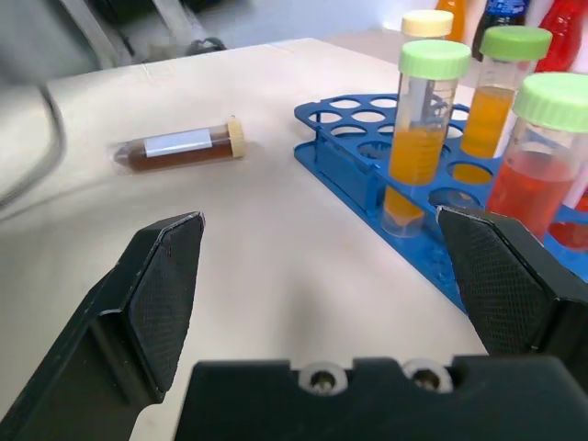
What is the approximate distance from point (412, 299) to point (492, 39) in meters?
0.15

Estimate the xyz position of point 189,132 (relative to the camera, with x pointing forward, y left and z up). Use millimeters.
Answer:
(316, 87, 75)

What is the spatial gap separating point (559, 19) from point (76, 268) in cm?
61.7

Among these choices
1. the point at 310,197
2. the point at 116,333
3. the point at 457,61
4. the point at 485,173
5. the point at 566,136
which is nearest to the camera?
the point at 116,333

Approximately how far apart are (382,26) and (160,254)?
84.4cm

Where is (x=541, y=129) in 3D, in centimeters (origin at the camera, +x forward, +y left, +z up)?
(13.6, -9.4, 3.4)

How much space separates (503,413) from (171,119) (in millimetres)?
418

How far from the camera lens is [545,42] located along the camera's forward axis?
0.20 metres

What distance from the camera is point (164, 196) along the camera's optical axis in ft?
0.95

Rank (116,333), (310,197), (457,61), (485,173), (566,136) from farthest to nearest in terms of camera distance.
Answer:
(310,197)
(485,173)
(457,61)
(566,136)
(116,333)

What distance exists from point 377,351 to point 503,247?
0.387 feet

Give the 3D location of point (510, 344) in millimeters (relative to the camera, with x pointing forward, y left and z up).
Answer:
(69, -42, -24)

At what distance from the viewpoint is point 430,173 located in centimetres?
21.1

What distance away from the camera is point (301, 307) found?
0.20 m

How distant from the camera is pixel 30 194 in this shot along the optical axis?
293 mm

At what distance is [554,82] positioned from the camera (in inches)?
5.35

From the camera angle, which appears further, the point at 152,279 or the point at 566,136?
the point at 566,136

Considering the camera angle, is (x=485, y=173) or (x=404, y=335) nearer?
(x=404, y=335)

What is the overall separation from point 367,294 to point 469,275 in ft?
0.40

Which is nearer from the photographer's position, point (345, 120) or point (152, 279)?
point (152, 279)

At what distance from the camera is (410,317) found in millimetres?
191

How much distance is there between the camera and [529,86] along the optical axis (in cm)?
13.6

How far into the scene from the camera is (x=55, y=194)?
29.3 centimetres
